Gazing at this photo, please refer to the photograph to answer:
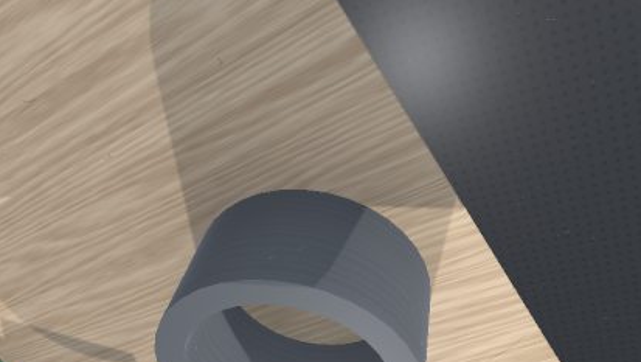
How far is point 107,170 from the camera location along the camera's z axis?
0.242m

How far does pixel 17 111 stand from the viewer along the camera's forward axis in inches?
9.20

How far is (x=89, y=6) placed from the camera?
8.03 inches

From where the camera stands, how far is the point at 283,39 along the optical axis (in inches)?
7.78

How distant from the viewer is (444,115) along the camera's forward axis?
1.194 meters

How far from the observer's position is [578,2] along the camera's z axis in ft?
3.377

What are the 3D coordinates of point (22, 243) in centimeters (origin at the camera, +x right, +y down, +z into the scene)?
(-13.0, 2.7, 27.6)

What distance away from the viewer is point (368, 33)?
1.130 meters

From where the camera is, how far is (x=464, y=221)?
22.5 cm

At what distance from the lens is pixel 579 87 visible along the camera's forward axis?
3.646 feet
